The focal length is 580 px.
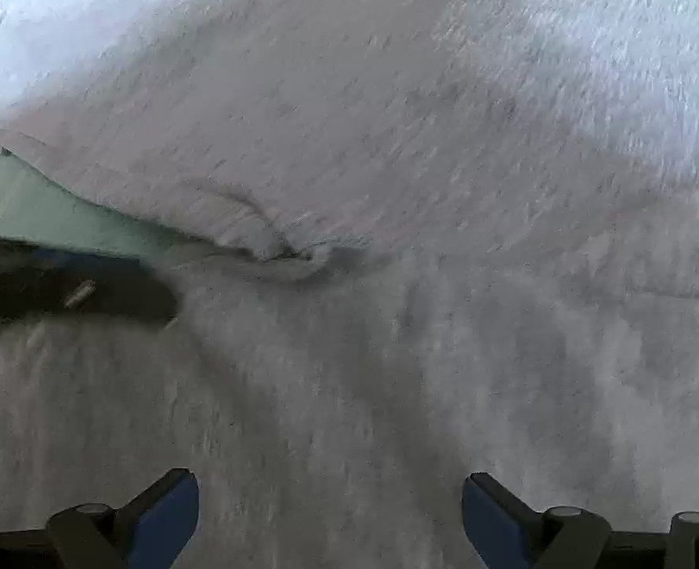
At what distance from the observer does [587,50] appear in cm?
25.9

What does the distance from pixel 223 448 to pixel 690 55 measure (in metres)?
0.288

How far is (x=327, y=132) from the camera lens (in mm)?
274

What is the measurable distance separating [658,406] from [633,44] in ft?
0.634

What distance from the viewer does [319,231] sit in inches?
9.49

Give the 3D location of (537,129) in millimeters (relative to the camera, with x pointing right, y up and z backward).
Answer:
(82, 69, -239)

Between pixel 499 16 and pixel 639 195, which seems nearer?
pixel 639 195

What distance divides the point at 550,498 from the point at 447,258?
0.316ft

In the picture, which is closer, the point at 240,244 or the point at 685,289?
the point at 685,289

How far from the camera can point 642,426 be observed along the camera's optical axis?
0.159 m

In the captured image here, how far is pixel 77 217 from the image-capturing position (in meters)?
0.309

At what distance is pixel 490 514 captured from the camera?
0.377 ft

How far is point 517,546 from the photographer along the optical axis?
100 millimetres

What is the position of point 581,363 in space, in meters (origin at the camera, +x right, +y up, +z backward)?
(0.076, -0.024, -0.177)

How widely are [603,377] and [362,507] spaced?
0.088 metres

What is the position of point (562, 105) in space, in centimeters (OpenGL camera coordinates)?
(9.6, 8.3, -24.3)

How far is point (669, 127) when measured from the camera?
0.221m

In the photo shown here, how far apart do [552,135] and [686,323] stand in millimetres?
102

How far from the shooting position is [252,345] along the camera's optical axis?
21.8 cm

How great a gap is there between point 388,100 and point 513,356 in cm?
14.7
